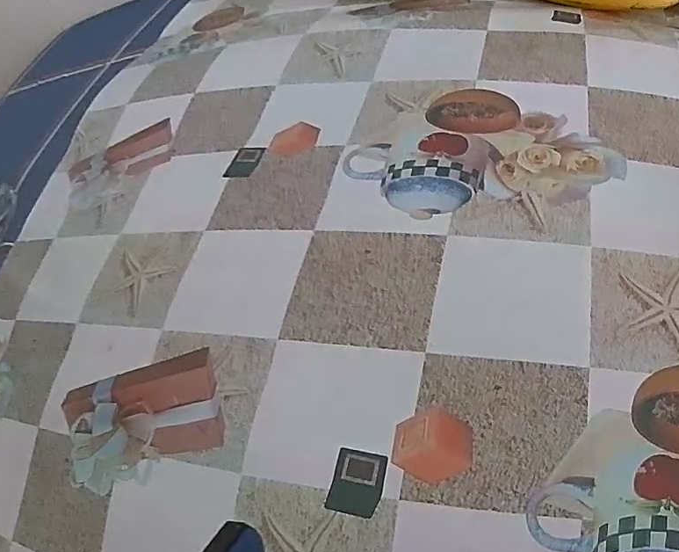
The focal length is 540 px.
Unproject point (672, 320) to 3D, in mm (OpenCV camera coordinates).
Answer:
(139, 15, 196)

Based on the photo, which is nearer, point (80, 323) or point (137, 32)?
point (80, 323)

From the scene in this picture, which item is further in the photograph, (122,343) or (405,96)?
(405,96)

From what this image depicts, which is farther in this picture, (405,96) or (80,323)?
(405,96)

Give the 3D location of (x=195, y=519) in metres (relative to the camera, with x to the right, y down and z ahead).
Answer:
(-0.064, 0.096, 0.203)

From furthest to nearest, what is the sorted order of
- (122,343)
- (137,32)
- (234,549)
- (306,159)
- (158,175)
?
(137,32), (158,175), (306,159), (122,343), (234,549)

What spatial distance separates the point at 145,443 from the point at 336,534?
0.102 metres

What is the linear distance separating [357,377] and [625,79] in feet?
0.802

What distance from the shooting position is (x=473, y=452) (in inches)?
7.41

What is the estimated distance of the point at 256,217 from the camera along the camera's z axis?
0.291 m

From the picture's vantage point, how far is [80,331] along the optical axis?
0.928 feet

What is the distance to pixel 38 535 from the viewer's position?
0.220m

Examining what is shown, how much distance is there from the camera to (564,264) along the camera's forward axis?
22.5 centimetres

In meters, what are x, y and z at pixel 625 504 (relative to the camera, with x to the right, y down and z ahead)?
(0.100, 0.080, 0.159)

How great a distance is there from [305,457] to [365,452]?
0.025 meters

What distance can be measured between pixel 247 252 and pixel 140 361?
3.02 inches

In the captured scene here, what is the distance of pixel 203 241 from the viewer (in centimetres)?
29.2

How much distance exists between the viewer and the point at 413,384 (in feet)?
0.692

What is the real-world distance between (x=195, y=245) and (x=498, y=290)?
0.538 feet

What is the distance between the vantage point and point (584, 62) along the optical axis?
30.3cm

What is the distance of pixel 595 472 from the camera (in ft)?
0.557

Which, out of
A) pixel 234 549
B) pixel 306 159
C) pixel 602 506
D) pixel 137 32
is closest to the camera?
pixel 234 549

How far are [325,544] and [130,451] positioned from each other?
106 millimetres
